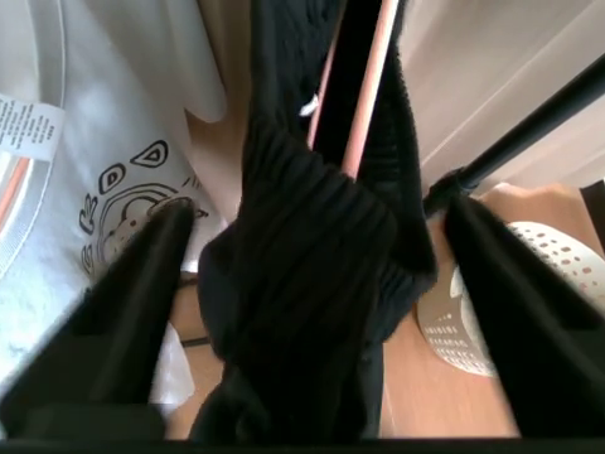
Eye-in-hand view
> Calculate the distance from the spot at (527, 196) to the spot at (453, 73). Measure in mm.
About 900 mm.
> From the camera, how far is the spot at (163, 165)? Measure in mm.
About 373 mm.
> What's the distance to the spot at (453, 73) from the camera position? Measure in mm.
About 608 mm.
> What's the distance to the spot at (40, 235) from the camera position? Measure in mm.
About 234 mm.
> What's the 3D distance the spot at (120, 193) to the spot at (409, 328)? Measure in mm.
About 1018 mm.
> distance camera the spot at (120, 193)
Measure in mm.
About 377 mm.
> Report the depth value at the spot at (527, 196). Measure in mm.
About 1341 mm.
